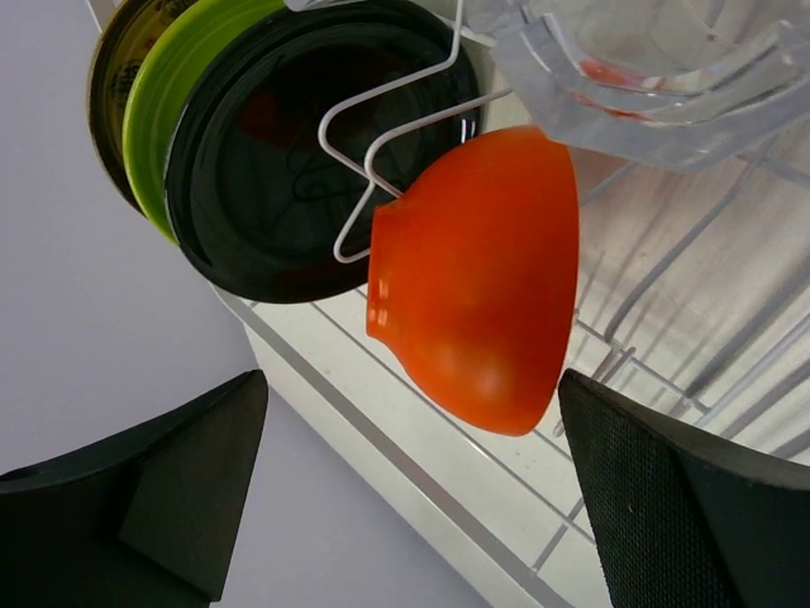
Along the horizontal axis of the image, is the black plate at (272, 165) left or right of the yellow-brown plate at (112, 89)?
Right.
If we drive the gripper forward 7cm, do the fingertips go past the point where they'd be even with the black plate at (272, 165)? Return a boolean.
False
